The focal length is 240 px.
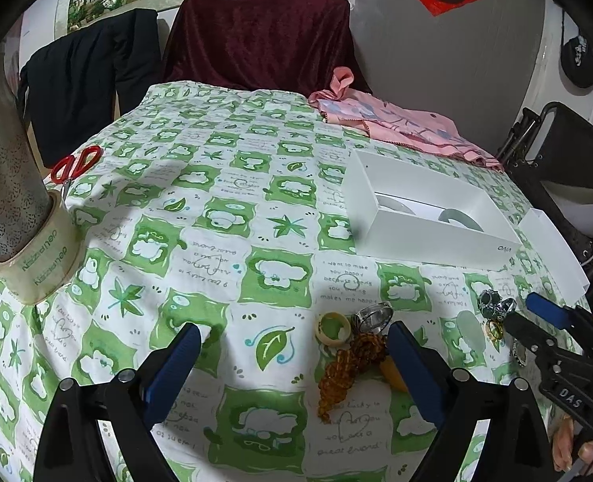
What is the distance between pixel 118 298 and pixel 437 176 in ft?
1.011

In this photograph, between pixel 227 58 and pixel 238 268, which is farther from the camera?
pixel 227 58

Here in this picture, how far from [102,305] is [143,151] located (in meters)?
0.225

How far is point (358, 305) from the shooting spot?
153mm

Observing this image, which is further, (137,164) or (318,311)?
(137,164)

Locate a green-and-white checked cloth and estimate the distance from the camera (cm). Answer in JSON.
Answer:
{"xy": [215, 234], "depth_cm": 17.2}

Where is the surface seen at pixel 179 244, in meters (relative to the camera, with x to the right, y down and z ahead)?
(-0.082, 0.002, 0.158)

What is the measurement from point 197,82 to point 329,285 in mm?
589

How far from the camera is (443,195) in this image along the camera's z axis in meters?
0.246

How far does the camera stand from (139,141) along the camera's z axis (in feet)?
0.910

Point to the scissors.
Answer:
(74, 164)

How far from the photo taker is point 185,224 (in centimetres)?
17.2

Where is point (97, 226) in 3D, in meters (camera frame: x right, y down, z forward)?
(-0.170, -0.016, 0.157)

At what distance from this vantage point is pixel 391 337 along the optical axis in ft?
0.334

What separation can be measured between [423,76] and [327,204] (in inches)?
29.79

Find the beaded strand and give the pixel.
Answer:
[349, 368]

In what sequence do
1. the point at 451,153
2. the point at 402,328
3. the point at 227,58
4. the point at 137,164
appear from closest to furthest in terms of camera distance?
the point at 402,328, the point at 137,164, the point at 451,153, the point at 227,58

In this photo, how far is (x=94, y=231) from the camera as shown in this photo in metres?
0.153

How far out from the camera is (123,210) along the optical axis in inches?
6.79

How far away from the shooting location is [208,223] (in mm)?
177
